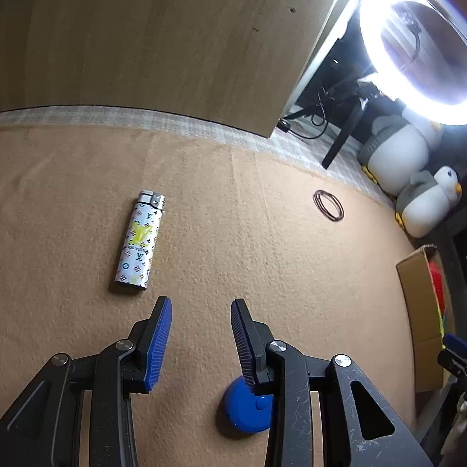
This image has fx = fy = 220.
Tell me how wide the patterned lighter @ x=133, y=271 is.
About 2.2 centimetres
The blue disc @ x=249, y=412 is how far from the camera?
About 11.7 centimetres
